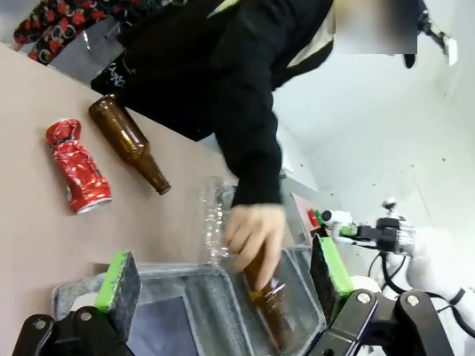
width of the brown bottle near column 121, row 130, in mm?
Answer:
53
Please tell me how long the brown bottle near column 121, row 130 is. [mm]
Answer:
194
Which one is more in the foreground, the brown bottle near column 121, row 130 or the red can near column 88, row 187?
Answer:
red can
